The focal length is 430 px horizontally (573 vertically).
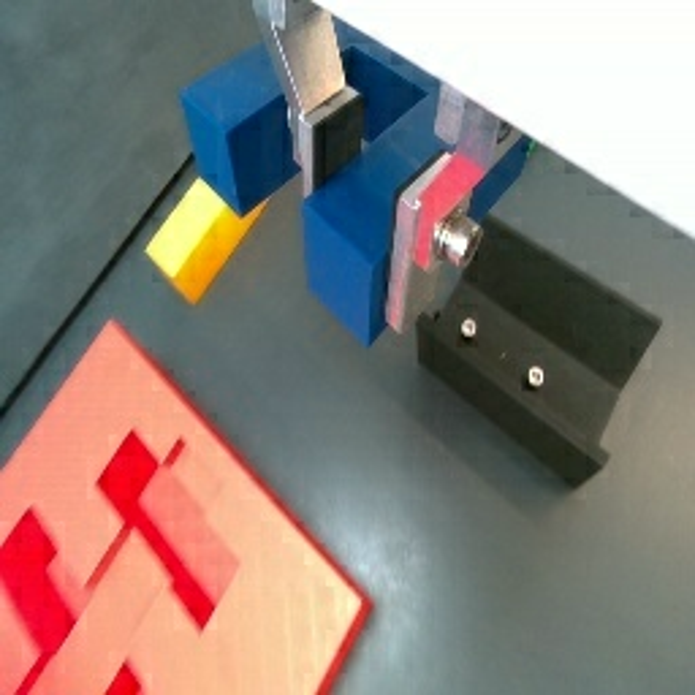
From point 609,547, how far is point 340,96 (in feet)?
0.817

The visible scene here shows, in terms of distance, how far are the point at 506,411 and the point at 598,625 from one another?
0.104m

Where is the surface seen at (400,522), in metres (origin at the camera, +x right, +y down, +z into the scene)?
(0.040, 0.085, 0.280)

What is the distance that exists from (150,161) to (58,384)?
0.171m

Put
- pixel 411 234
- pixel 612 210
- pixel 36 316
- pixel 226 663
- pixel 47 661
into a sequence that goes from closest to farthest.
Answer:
pixel 411 234, pixel 226 663, pixel 47 661, pixel 612 210, pixel 36 316

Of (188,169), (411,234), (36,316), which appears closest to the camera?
(411,234)

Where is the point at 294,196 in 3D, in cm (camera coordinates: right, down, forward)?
(-4.0, -10.4, 38.2)

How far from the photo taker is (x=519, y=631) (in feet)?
0.816

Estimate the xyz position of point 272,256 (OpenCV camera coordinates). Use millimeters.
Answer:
(-57, -61, 366)

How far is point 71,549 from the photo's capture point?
25.7cm

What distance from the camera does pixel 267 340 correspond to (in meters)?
0.340

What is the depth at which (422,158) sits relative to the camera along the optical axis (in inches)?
5.97

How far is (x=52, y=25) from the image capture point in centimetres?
35.1

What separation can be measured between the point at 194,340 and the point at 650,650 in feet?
1.124

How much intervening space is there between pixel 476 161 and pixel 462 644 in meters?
0.221

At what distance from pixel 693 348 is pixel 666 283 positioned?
0.127ft

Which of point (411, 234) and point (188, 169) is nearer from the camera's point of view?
point (411, 234)

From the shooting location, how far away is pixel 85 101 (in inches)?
14.47

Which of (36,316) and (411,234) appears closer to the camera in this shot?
(411,234)

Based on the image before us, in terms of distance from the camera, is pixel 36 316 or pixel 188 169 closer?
pixel 36 316

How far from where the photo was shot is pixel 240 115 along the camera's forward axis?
0.166 metres

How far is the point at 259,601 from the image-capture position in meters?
0.229

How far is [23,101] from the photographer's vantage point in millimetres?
348
